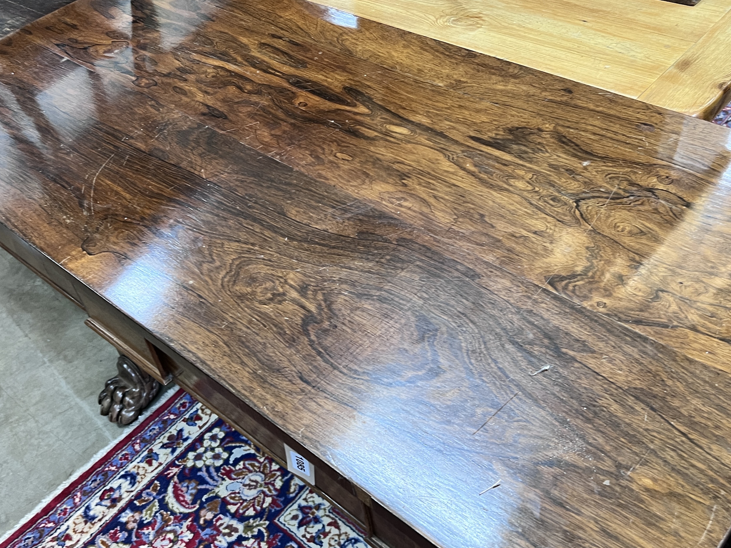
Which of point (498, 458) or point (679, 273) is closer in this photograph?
point (498, 458)

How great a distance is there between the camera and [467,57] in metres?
1.18

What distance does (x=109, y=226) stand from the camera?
3.18 feet

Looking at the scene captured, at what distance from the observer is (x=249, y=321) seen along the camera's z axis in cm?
81

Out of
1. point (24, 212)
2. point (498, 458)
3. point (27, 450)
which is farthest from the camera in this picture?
point (27, 450)

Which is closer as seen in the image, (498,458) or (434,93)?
(498,458)

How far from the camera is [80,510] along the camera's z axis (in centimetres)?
132

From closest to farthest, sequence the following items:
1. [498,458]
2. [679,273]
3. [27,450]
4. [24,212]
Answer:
[498,458]
[679,273]
[24,212]
[27,450]

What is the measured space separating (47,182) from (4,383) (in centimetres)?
72

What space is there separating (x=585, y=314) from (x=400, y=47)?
675 millimetres

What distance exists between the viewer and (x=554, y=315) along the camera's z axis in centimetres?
75

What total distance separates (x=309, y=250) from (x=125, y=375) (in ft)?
2.50

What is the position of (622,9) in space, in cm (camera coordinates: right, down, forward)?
(47, -48, 128)

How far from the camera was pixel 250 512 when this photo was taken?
4.19 feet

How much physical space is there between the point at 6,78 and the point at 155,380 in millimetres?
657

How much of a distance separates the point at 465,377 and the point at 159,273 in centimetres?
42

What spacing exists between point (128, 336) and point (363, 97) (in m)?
0.53

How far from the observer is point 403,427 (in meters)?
0.67

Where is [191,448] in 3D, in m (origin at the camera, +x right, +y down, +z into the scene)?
(-0.35, 0.36, 1.41)

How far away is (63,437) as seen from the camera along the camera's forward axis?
1.46m

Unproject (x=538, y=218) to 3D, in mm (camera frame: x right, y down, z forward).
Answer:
(217, -69, 872)

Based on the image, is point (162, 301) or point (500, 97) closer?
point (162, 301)

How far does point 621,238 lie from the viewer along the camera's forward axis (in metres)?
0.83
